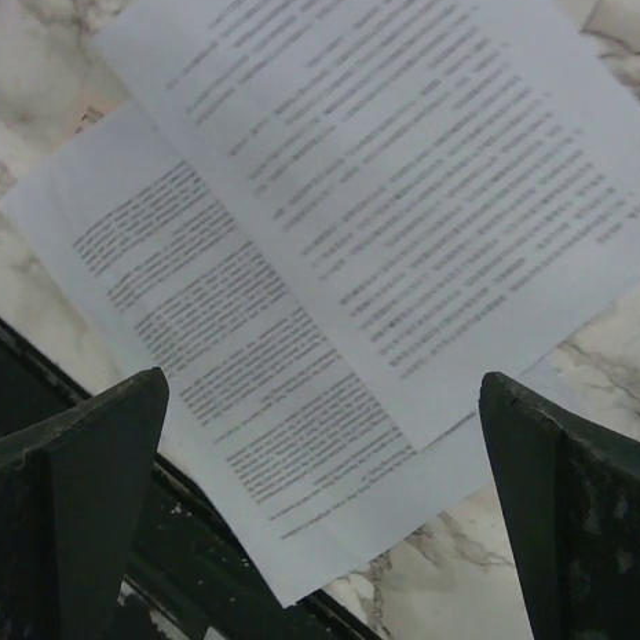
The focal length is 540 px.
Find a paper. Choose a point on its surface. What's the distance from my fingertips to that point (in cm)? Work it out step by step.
Where the fingertips would meet: at (320, 384), depth ~ 14.9 cm
Paper: at (317, 482), depth ~ 31.4 cm
Forward = object depth - fingertip depth = 31.4 - 14.9 = 16.5 cm
Right of the fingertips ~ -0.8 cm
Down from the fingertips ~ 7.9 cm
Straight-line distance = sqrt(forward**2 + right**2 + down**2) = sqrt(16.5**2 + (-0.8)**2 + 7.9**2) = 18.3 cm
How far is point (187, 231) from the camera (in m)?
0.312
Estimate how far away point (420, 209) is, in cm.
29.9
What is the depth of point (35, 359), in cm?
34.2
